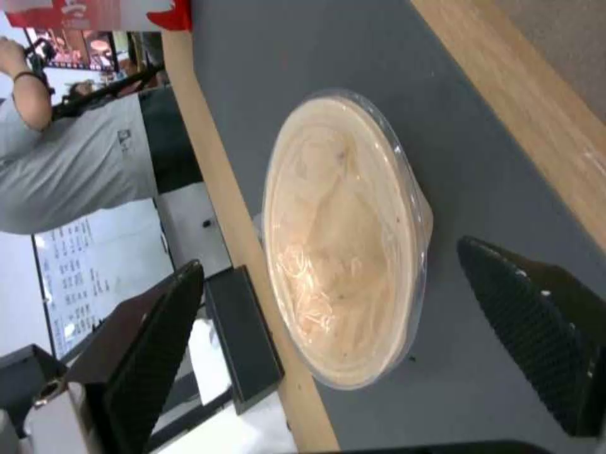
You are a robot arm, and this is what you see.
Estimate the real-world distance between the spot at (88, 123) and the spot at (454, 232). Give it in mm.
1375 millimeters
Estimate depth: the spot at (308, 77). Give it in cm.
31.4 centimeters
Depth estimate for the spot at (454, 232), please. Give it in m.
0.208 meters
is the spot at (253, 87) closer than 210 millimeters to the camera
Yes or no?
No
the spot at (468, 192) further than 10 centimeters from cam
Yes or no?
Yes
